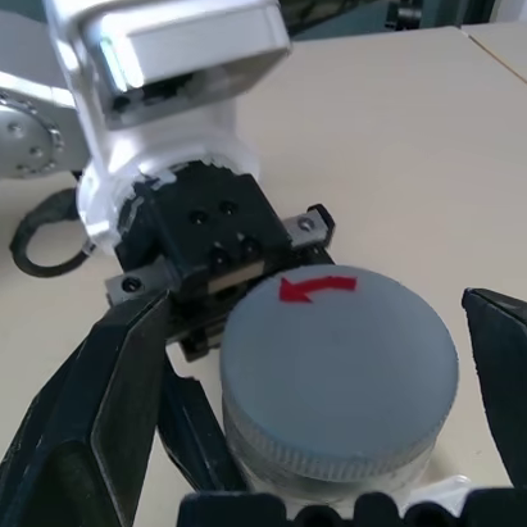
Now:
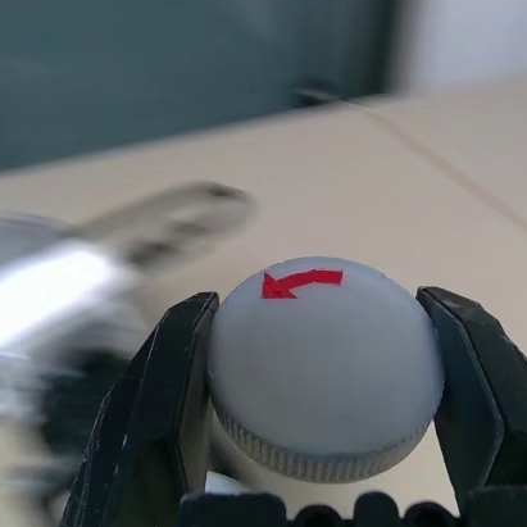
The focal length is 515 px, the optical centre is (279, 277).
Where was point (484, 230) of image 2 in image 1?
out of view
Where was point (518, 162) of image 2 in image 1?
out of view
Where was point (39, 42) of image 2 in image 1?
out of view
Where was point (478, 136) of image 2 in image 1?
out of view
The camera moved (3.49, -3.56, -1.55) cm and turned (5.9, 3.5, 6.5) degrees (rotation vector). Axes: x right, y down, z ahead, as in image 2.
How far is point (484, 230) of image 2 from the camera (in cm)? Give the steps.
Match in image 1: out of view, so can't triangulate
Depth by eye ≈ 56.8 cm
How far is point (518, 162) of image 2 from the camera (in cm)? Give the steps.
Match in image 1: out of view, so can't triangulate
Depth by eye ≈ 68.5 cm
